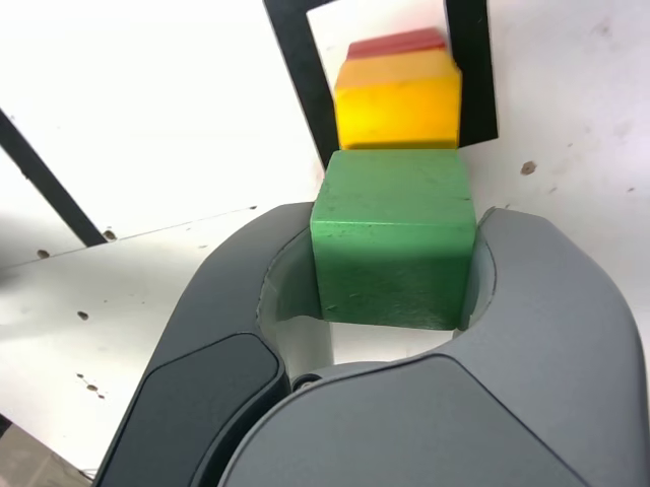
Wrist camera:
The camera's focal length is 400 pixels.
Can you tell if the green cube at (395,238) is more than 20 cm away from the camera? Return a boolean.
false

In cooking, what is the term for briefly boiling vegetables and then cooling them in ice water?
Blanching

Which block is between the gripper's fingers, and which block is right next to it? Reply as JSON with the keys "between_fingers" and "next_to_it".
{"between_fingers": "green block", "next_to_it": "yellow block"}

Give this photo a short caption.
Gripper around a green cube

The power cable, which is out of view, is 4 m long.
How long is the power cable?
The power cable is 4 m long.

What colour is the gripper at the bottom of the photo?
The gripper is dark grey.

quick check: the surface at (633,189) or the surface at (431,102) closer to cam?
Should be the surface at (431,102).

